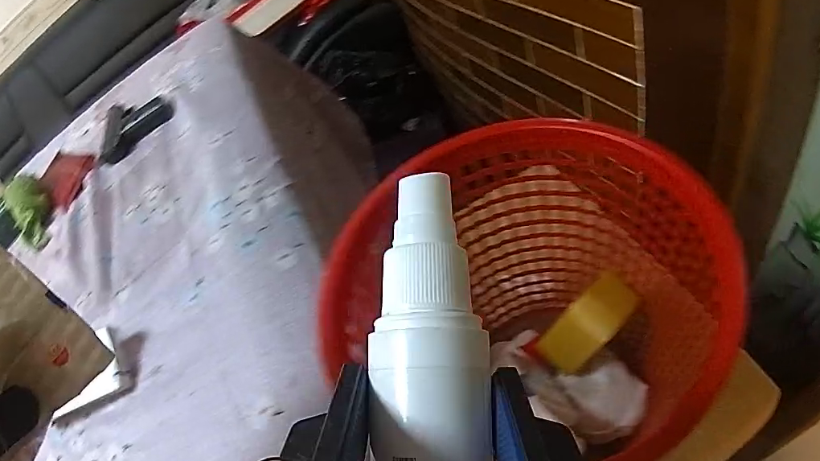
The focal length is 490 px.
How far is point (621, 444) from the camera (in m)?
0.289
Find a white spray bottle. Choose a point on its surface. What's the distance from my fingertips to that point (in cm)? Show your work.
Where the fingertips would meet: pixel (429, 385), depth ≈ 12.9 cm
White spray bottle: pixel (431, 388), depth ≈ 10.4 cm
Ahead = object depth − fingertip depth = 10.4 − 12.9 = -2.5 cm
Right of the fingertips ≈ 0.0 cm
Down from the fingertips ≈ -0.7 cm
Total distance = √(ahead² + right² + down²) = √((-2.5)² + 0.0² + (-0.7)²) = 2.6 cm
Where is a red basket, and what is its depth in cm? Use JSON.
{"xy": [676, 195], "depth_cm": 23.4}
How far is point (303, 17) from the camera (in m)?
1.082
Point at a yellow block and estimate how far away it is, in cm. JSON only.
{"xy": [588, 323], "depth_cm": 29.2}
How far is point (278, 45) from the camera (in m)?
1.096
